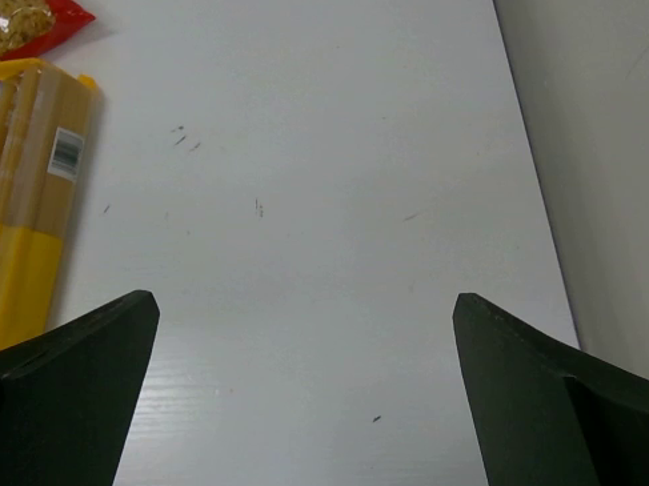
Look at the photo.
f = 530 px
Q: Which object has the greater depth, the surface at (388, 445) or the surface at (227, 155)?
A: surface at (227, 155)
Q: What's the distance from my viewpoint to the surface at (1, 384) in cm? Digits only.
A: 8.1
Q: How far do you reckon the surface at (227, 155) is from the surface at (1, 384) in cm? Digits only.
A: 35.6
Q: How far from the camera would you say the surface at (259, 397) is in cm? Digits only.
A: 36.6
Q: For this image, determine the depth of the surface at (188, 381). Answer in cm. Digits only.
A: 36.6
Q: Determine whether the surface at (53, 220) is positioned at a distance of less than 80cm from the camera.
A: Yes.
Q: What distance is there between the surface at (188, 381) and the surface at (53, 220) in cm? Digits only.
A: 15.1
